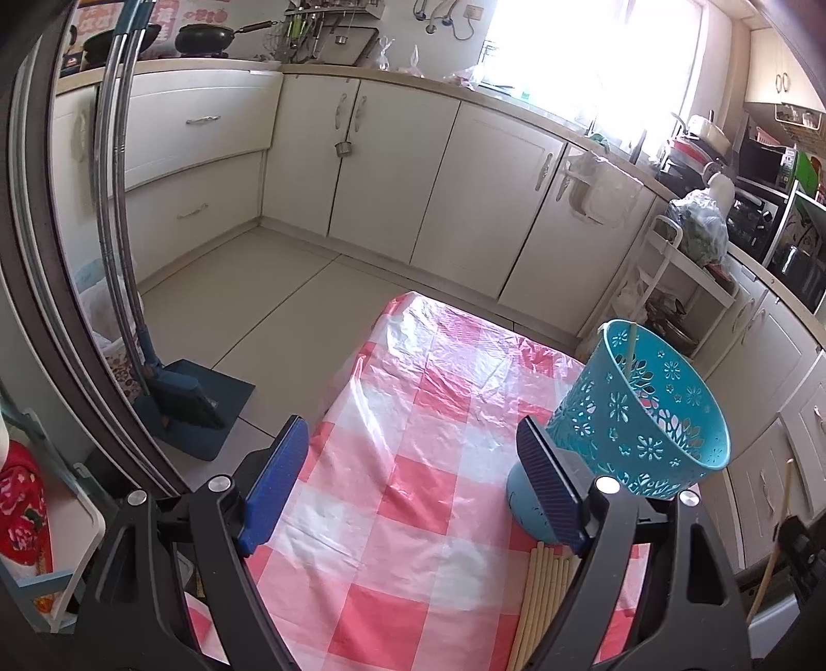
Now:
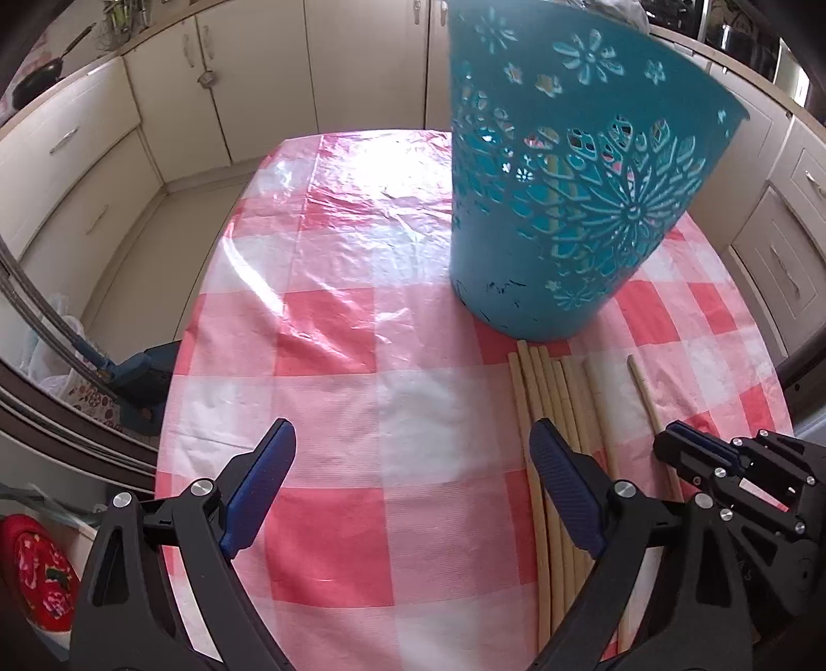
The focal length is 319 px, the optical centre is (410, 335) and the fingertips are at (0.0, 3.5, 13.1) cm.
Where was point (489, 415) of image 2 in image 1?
[503, 580]
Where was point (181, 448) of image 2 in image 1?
[286, 535]
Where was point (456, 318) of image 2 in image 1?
[502, 514]
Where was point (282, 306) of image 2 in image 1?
[392, 464]
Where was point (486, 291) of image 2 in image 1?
[530, 509]
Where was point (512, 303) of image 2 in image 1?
[543, 521]
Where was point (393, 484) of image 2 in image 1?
[435, 604]
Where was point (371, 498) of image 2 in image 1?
[420, 608]
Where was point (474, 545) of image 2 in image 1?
[469, 648]
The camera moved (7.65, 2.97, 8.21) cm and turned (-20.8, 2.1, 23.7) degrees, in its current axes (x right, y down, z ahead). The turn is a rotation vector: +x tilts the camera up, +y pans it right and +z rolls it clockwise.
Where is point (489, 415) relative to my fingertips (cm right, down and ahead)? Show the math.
In image 1: (503, 580)
Lens distortion: too large to triangulate
Estimated depth ≈ 14.7 cm
Right of the camera ≈ 3.8 cm
Down from the camera ≈ 3.9 cm
Offset = (right, down, depth) − fingertips = (3.8, 3.9, 14.7) − (0.0, 3.5, 13.1) = (3.8, 0.4, 1.6) cm
Would closing now pinch that exact spot? maybe
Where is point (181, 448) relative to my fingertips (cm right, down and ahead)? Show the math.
In image 1: (286, 535)
Lens distortion: too large to triangulate
Estimated depth ≈ 12.6 cm
Right of the camera ≈ -11.9 cm
Down from the camera ≈ 5.9 cm
Offset = (right, down, depth) − fingertips = (-11.9, 5.9, 12.6) − (0.0, 3.5, 13.1) = (-11.9, 2.4, -0.5) cm
Would closing now pinch that exact spot? no
